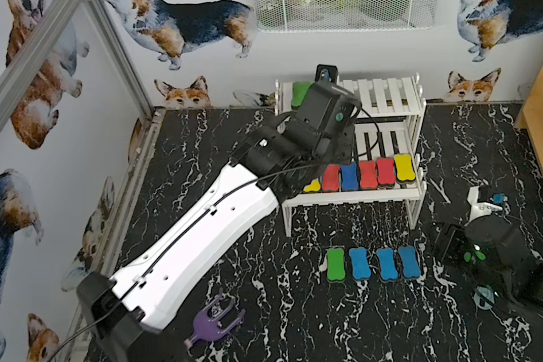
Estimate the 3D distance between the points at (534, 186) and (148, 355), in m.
0.945
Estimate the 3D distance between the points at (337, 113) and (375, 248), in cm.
50.7
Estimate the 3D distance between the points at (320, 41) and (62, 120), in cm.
61.2
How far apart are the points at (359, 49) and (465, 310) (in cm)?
67.5
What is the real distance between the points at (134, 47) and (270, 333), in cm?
78.1
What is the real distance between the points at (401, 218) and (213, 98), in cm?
64.6
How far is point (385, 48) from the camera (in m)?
1.136
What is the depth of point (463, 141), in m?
1.159
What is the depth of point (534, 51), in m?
1.163
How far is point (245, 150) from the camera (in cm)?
49.5
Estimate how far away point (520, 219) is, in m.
1.008
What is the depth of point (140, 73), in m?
1.177
